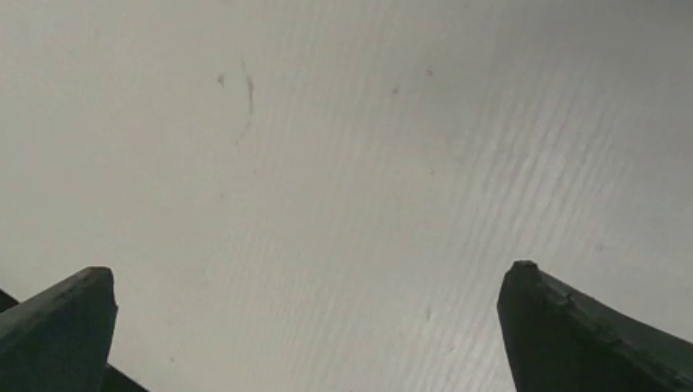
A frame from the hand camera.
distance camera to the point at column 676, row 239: 9.2 in
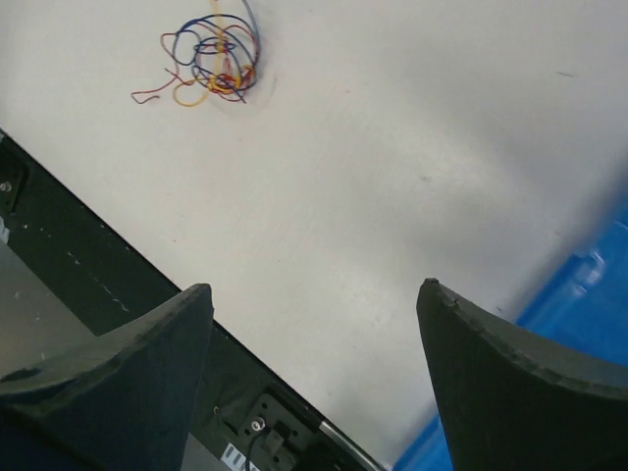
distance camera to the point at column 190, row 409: 4.8 in
